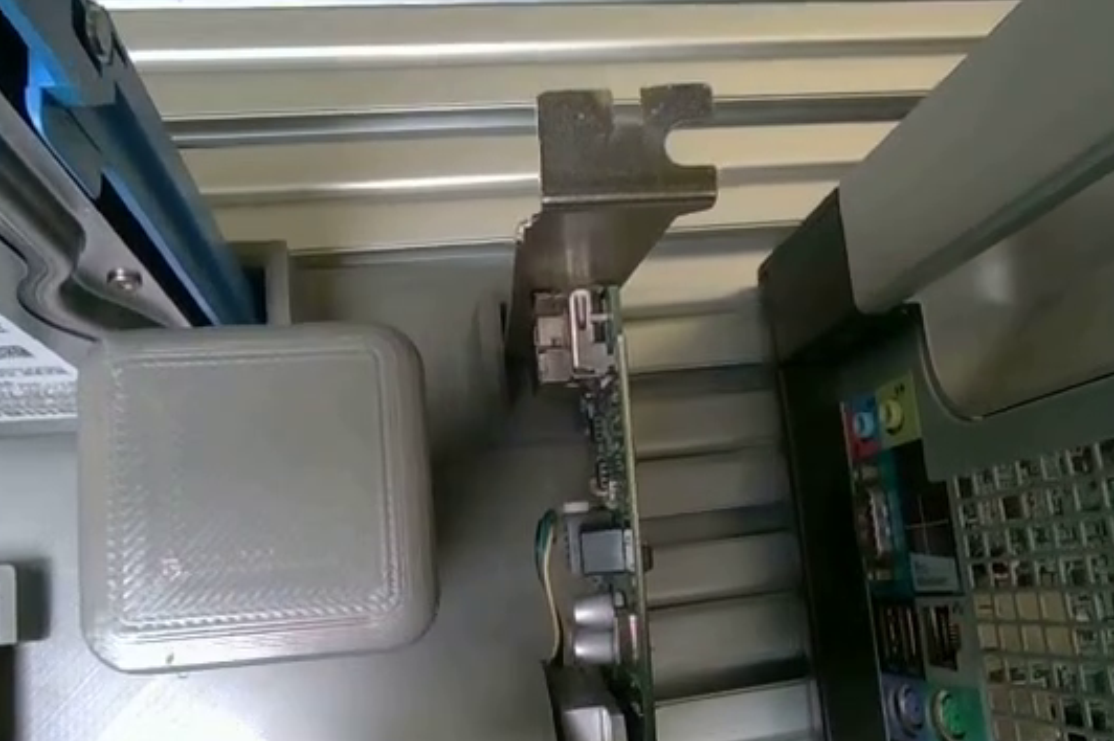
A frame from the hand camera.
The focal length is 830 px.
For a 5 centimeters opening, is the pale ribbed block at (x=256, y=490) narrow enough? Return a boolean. True
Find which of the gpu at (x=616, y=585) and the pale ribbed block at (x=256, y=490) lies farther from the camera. Looks like the gpu.
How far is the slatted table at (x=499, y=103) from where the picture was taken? About 23.2 centimeters.
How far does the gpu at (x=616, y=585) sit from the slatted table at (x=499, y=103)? The distance is about 16.2 centimeters.
